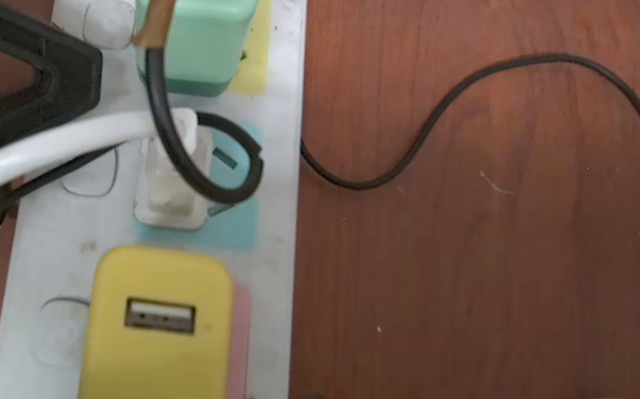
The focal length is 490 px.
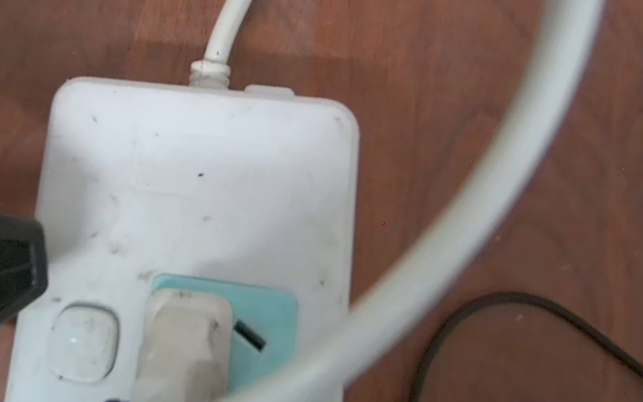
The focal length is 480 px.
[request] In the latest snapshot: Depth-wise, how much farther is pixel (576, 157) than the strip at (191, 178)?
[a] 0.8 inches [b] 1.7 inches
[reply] [b] 1.7 inches
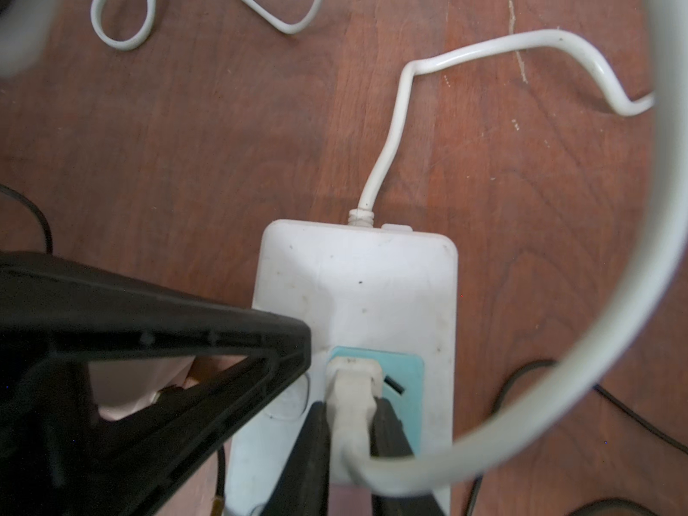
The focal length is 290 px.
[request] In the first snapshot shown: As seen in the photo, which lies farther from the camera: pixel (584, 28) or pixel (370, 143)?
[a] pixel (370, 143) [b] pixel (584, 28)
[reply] [b] pixel (584, 28)
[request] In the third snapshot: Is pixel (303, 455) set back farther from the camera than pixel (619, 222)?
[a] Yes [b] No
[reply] [b] No
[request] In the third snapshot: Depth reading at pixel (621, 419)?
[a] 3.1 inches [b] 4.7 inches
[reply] [b] 4.7 inches
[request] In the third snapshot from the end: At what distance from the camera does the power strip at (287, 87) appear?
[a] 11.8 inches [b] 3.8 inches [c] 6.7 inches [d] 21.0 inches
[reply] [c] 6.7 inches
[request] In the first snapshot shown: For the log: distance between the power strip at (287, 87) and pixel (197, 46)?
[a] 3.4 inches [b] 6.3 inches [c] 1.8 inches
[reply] [c] 1.8 inches
